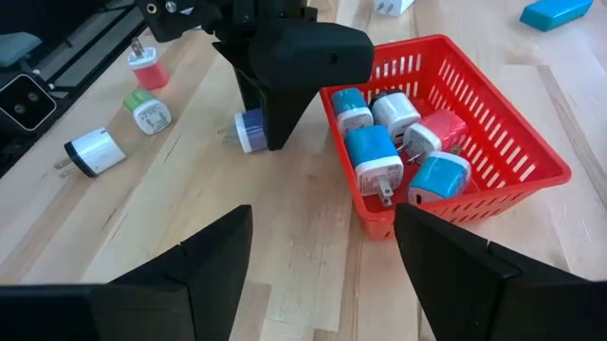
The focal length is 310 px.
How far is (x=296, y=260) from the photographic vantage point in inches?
8.13

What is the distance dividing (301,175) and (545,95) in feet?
0.758

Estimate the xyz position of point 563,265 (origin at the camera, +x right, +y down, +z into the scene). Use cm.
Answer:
(15.8, 5.9, 18.5)

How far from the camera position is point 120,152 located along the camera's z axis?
0.272 meters

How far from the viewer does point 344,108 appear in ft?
0.798

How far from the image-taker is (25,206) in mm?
259

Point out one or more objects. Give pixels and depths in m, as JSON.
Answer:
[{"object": "red basket", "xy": [531, 156], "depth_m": 0.173}]

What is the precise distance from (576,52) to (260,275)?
0.367m

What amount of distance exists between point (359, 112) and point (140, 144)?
0.206m

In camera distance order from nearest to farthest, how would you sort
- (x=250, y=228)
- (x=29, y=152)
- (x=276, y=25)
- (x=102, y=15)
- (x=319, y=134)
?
(x=250, y=228)
(x=276, y=25)
(x=319, y=134)
(x=29, y=152)
(x=102, y=15)

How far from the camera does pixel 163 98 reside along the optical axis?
1.091 feet

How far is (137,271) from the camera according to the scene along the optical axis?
63 millimetres

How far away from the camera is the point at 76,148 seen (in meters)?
0.252

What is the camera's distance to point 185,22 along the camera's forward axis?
17.7cm

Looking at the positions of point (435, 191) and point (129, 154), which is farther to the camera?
point (129, 154)

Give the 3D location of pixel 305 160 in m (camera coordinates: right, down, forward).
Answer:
(0.003, -0.006, 0.257)

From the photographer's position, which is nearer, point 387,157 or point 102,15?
point 387,157

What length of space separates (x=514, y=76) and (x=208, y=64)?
0.325 meters
